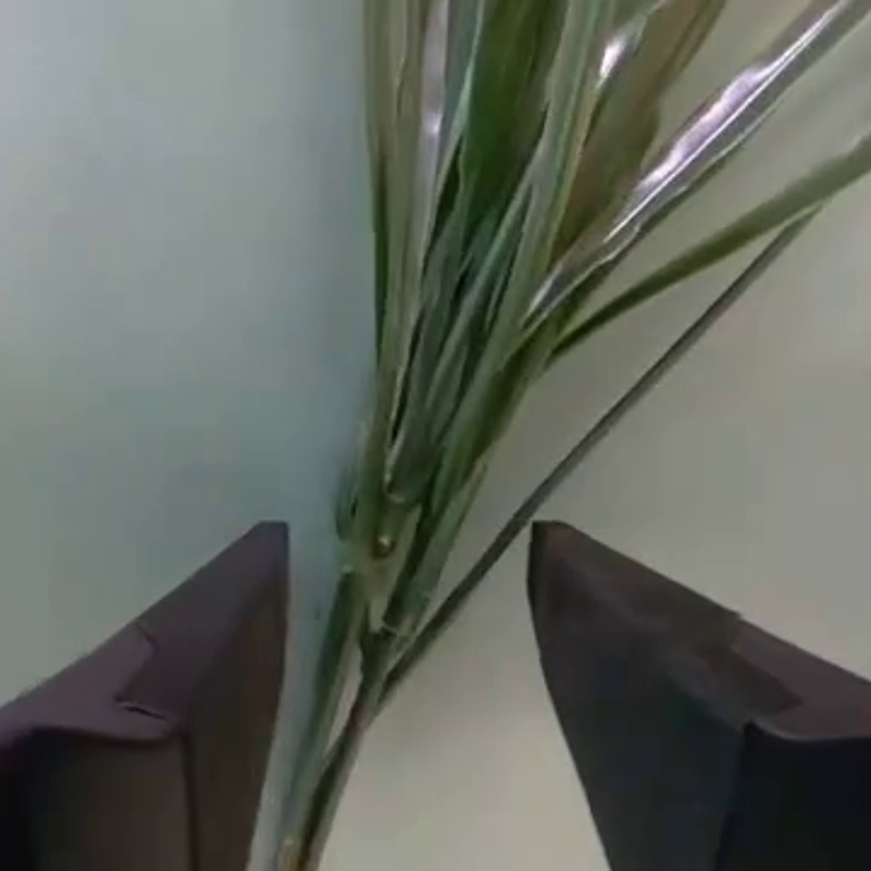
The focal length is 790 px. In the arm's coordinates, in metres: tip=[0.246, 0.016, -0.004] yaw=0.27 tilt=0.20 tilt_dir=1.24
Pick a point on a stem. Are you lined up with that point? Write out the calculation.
Stem: pixel (359, 714)
Where the gripper would land: (428, 556)
Error right in the picture ≈ -0.010 m
Error up in the picture ≈ -0.024 m
Picture right, in the arm's axes = (cos(yaw), sin(yaw)) = (cos(0.27), sin(0.27)) = (0.964, 0.267)
Picture up, in the arm's axes = (-sin(yaw), cos(yaw)) = (-0.267, 0.964)
Move = error right × picture right + error up × picture up = -0.010 × (0.964, 0.267) + (-0.024) × (-0.267, 0.964) = (-0.003, -0.026) m
Goal = tip + move = (0.246, 0.016) + (-0.003, -0.026) = (0.243, -0.010) m
Length of the move = √((-0.003)² + (-0.026)²) = 0.026 m
Lined up (within 0.02 m)? 0.026 ≥ 0.02, so no
